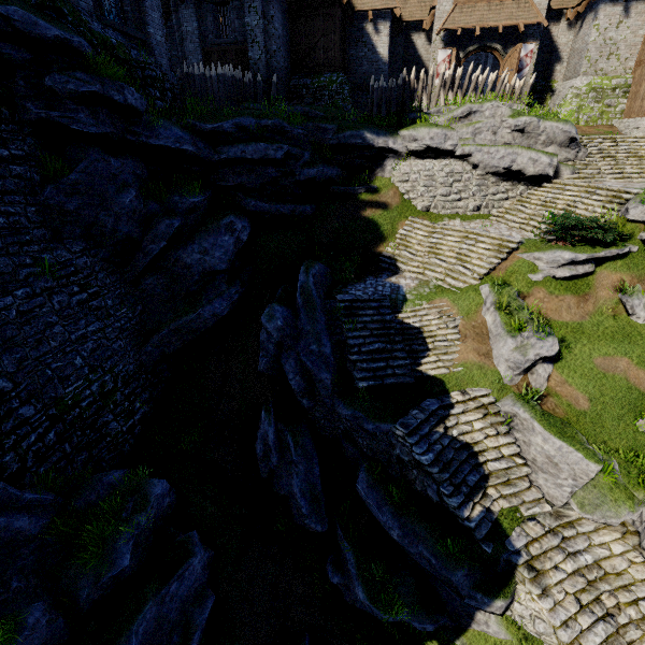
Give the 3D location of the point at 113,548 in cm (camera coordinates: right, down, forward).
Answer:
(-522, 564, 853)

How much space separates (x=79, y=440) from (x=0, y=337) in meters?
3.91

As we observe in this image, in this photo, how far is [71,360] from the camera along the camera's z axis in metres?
10.7

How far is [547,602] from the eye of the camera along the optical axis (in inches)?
348

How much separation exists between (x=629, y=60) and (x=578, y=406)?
23.3 m

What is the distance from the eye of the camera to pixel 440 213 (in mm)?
18809

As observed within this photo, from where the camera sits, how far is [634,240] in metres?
13.4

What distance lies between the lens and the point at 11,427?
8900 millimetres

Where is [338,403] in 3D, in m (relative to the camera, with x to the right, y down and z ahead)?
(0.55, 2.87, 12.19)

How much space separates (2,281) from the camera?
9105 millimetres

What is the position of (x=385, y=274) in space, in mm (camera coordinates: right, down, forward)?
(3003, -2299, 16481)

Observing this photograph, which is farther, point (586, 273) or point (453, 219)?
point (453, 219)

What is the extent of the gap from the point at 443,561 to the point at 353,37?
2908 centimetres

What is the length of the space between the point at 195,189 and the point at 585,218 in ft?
49.4

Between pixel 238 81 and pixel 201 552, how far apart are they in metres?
19.6

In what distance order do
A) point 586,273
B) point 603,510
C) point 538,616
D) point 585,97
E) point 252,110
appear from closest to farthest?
point 538,616 → point 603,510 → point 586,273 → point 252,110 → point 585,97

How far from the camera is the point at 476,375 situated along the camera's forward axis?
1240 centimetres

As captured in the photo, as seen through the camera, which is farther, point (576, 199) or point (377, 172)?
point (377, 172)

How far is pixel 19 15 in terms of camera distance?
819cm

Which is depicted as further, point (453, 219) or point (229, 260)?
point (453, 219)

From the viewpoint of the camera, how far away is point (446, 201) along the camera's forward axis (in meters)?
18.6

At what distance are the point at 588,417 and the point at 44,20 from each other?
1920 cm

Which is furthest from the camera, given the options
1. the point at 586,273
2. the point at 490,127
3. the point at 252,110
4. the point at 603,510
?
the point at 490,127
